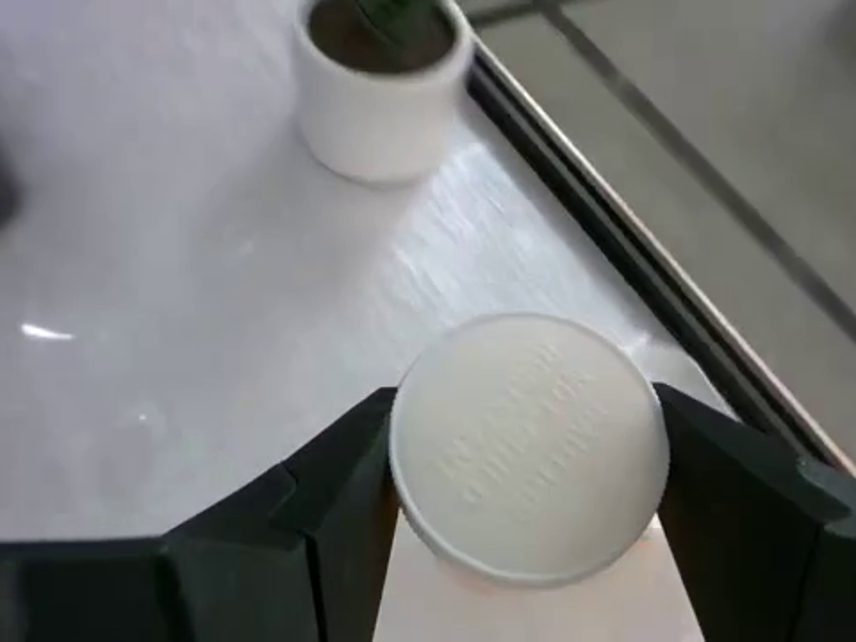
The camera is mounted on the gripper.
Q1. the white cap at [526, 421] how wide
(Unit: inches) Answer in a sentence.
A1. My estimate is 1.7 in.

Q2. So how far away from us is the white cap at [526, 421] in this picture? (Unit: inches) Tell me briefly.
A2. Roughly 3.6 in from the viewpoint.

